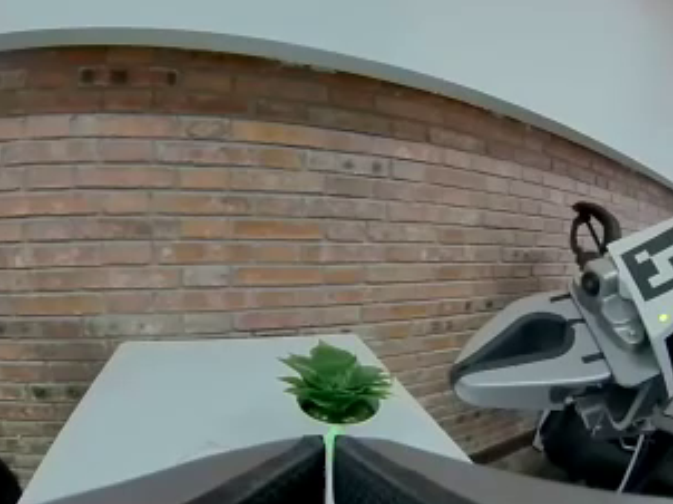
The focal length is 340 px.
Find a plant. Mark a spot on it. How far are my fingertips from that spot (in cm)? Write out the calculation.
Where the fingertips would meet: at (346, 423), depth ≈ 11.0 cm
Plant: at (342, 391), depth ≈ 40.1 cm
Forward = object depth − fingertip depth = 40.1 − 11.0 = 29.1 cm
Right of the fingertips ≈ 1.5 cm
Down from the fingertips ≈ 9.8 cm
Total distance = √(forward² + right² + down²) = √(29.1² + 1.5² + 9.8²) = 30.7 cm
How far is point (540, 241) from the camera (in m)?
1.180
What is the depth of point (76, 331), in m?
0.718
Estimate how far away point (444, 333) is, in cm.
109.1
